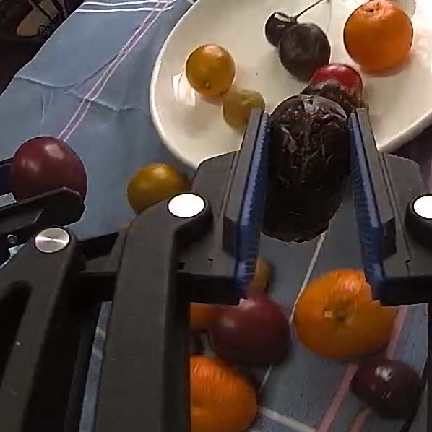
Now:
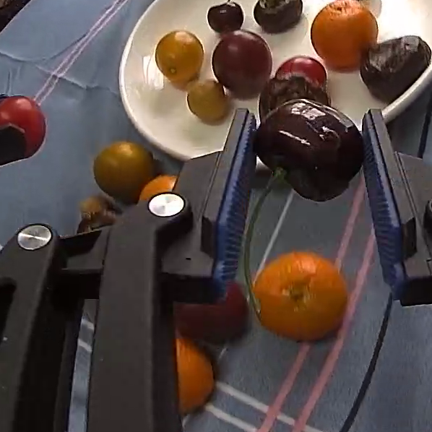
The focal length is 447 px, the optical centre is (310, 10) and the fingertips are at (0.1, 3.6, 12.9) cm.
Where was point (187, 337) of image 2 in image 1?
[228, 362]
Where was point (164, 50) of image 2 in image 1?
[195, 66]
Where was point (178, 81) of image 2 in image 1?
[212, 96]
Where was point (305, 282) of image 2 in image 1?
[350, 303]
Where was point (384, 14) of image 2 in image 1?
[419, 12]
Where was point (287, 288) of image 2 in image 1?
[330, 310]
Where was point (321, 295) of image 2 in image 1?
[366, 316]
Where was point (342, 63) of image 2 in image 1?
[377, 67]
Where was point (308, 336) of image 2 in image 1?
[353, 358]
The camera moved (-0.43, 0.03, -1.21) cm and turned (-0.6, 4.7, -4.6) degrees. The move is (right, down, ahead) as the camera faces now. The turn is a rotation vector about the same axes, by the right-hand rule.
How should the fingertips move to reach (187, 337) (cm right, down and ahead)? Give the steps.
Same point in image 1: (228, 362)
Lens distortion: too large to triangulate
Depth by eye ≈ 16.1 cm
Right of the camera ≈ -5.7 cm
Down from the camera ≈ 15.3 cm
Offset = (right, down, depth) − fingertips = (-5.7, 15.3, 16.1) − (0.1, 3.6, 12.9) = (-5.8, 11.7, 3.2) cm
Between the fingers? no
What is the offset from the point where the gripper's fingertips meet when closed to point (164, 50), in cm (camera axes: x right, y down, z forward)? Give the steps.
Same point in image 1: (195, 66)
Lens distortion: too large to triangulate
Depth by eye ≈ 31.6 cm
Right of the camera ≈ -10.8 cm
Down from the camera ≈ 3.0 cm
Offset = (right, down, depth) − fingertips = (-10.8, 3.0, 31.6) − (0.1, 3.6, 12.9) = (-10.9, -0.6, 18.7) cm
Between the fingers? no
